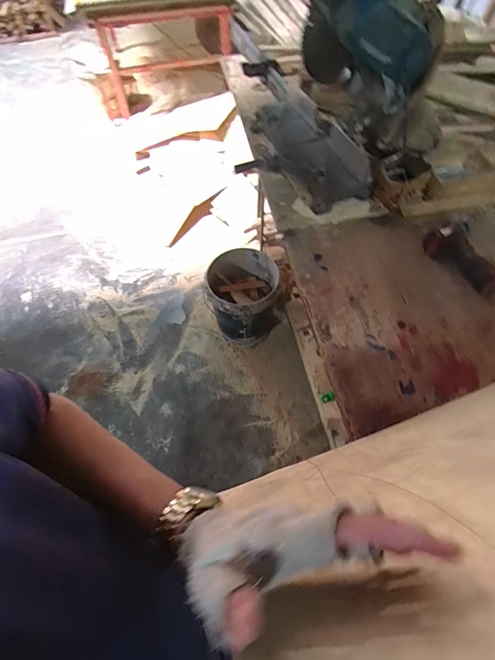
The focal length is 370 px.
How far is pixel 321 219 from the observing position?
38.49 inches

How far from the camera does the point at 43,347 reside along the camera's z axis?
169.3cm

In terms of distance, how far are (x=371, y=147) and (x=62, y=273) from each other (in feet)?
4.993

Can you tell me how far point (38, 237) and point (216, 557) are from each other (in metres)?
2.165

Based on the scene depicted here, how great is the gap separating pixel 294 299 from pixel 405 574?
1.236 m

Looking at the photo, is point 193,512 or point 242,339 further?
point 242,339

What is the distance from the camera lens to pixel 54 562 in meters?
0.232

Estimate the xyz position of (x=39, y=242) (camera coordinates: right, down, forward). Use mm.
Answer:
(-1116, -471, 2006)

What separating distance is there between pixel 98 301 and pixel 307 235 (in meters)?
1.200

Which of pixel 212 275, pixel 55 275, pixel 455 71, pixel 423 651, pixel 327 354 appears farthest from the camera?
pixel 55 275

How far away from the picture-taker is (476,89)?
1.122m

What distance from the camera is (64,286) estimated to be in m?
1.816

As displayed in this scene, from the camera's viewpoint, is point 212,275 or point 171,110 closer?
point 212,275

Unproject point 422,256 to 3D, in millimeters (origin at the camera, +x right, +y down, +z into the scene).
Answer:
(417, -176, 893)

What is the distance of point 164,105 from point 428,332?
7.253 feet

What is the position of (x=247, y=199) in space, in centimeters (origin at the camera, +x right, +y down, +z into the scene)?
(0.2, -64.7, 185.3)

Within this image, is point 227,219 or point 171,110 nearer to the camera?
point 227,219

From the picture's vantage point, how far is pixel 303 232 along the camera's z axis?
94.1 centimetres

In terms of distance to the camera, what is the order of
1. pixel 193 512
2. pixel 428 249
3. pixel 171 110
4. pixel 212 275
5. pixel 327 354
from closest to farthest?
pixel 193 512, pixel 327 354, pixel 428 249, pixel 212 275, pixel 171 110

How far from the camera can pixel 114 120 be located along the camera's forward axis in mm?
2311

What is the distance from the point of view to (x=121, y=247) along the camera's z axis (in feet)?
6.421

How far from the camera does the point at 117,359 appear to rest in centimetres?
161.2

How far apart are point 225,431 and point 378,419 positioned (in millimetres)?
900
